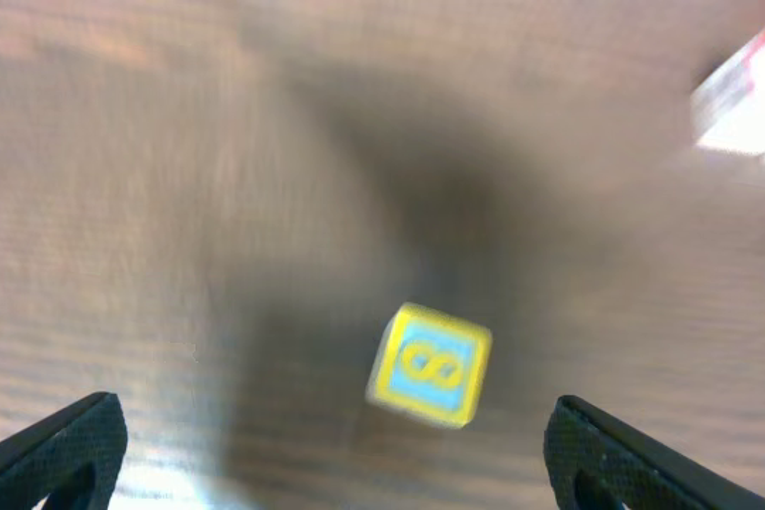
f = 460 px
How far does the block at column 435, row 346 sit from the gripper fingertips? My estimate: 6.5 cm.
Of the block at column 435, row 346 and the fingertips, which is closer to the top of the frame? The block at column 435, row 346 is nearer the top of the frame than the fingertips.
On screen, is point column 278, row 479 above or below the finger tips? Point column 278, row 479 appears below the finger tips in the image.
